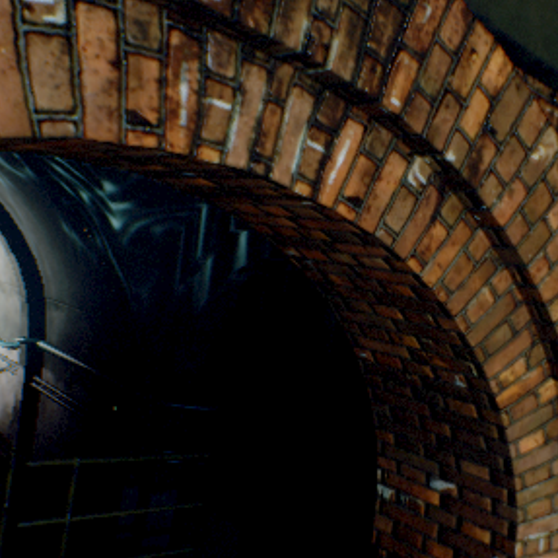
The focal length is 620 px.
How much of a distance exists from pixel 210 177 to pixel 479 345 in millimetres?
1141

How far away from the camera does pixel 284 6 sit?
1.55m

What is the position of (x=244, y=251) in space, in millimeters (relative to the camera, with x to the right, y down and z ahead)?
(-261, -204, 5931)

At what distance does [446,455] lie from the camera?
275cm

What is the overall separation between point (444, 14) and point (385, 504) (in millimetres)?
2332

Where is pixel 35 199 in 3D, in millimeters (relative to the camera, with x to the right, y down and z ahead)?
(-2509, -773, 7531)

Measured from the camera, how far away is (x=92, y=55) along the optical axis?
1440 millimetres

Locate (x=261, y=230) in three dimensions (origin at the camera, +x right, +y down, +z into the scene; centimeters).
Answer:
(-4, -17, 255)

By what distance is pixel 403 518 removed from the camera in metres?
3.02

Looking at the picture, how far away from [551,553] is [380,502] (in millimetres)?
930

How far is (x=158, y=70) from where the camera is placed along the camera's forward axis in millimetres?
1532

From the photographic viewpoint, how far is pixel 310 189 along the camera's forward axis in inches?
72.2

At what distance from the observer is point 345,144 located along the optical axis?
1.87m

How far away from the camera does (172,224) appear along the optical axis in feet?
21.0

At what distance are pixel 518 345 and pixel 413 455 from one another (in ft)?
2.92

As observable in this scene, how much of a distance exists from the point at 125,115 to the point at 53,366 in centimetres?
794

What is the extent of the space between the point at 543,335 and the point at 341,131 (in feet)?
3.95

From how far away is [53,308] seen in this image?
8.89 meters
